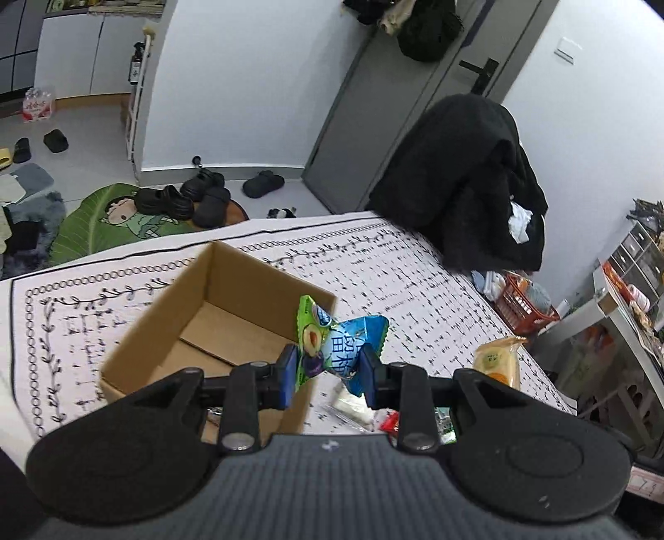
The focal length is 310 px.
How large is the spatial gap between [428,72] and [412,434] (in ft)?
4.478

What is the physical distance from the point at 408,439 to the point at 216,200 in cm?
126.4

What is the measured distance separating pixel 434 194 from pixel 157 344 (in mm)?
564

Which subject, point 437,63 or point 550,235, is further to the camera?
point 437,63

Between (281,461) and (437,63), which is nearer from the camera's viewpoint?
(281,461)

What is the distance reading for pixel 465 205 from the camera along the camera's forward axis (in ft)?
1.909

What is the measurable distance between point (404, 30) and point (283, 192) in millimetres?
991

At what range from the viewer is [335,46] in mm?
1150

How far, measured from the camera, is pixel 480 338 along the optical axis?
1.702 feet

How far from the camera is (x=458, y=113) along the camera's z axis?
0.577m

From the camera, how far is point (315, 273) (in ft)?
1.587

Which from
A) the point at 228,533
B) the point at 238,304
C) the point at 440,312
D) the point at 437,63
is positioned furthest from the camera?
the point at 437,63

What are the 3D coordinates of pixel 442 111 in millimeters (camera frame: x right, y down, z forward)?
(275, -404, 641)

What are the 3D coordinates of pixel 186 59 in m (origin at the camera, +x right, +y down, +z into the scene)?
(-0.539, -0.821, 0.855)

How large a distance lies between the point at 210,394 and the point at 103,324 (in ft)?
0.976

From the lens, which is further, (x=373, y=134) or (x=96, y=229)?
(x=373, y=134)

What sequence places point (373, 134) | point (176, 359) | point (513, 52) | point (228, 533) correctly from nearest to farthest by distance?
1. point (228, 533)
2. point (176, 359)
3. point (513, 52)
4. point (373, 134)

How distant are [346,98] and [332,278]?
1.268 metres

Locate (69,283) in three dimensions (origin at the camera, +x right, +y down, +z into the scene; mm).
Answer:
(-324, 8, 284)

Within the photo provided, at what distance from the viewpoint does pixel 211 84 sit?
39.55 inches

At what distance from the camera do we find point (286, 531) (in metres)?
0.036

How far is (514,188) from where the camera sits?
64.9 centimetres

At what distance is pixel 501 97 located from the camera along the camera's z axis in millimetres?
844
